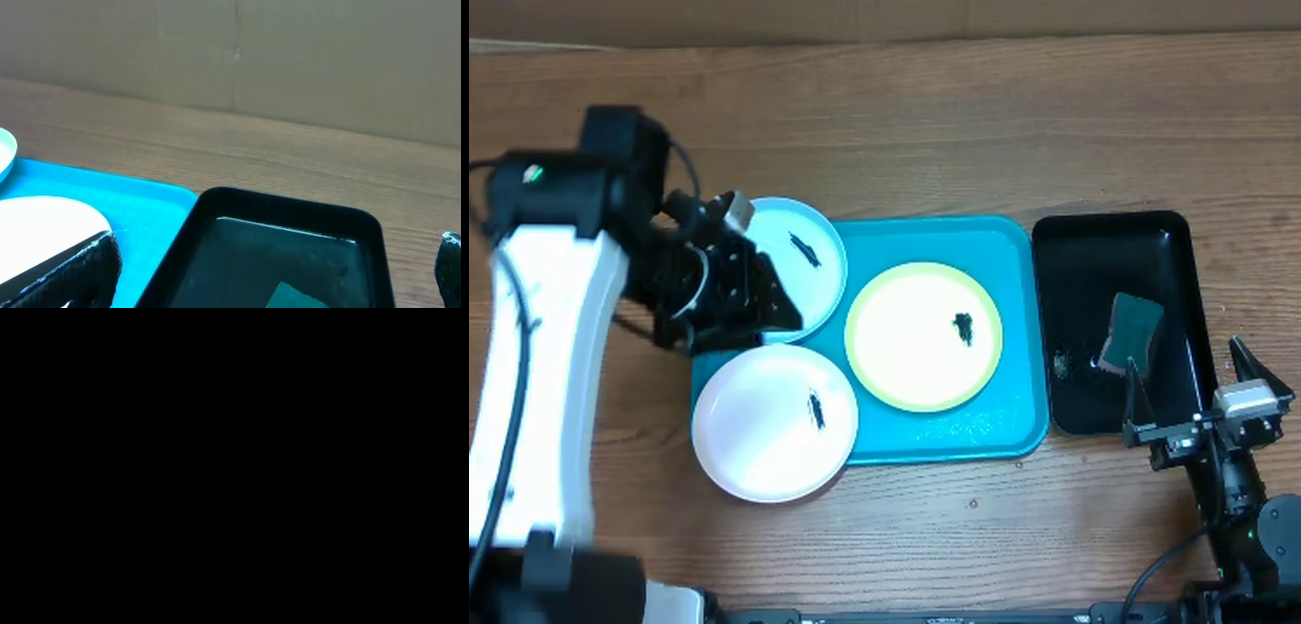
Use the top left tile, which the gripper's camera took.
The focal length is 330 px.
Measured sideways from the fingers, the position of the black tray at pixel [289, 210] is 0.013 meters right.
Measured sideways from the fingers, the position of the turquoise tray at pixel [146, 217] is 0.144 meters left.
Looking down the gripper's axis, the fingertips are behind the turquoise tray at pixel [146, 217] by 0.217 meters.
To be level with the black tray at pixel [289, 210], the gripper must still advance 0.218 meters.
